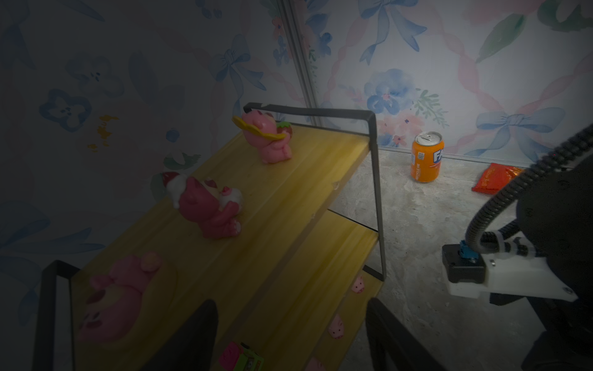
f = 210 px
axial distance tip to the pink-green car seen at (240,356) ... 0.08m
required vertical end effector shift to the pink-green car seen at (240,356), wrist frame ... down 0.19m
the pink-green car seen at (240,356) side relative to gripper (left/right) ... left
